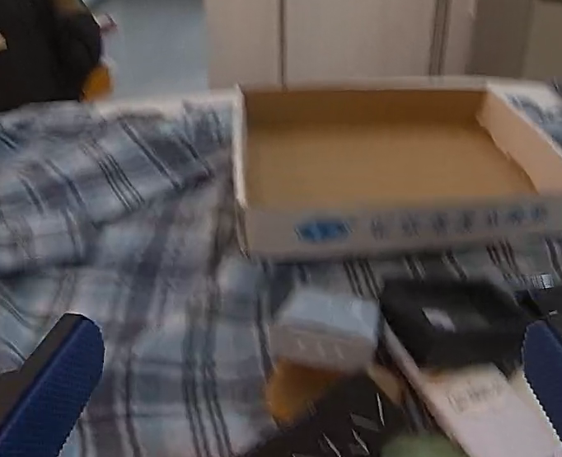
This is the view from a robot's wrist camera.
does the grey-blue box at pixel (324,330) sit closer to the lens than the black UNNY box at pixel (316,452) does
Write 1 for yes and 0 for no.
0

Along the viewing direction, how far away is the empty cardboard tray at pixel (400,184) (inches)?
15.3 inches

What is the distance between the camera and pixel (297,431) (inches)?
7.9 inches

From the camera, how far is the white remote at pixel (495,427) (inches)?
7.6 inches

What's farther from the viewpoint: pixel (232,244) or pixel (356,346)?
pixel (232,244)

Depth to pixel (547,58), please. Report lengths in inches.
46.9 inches

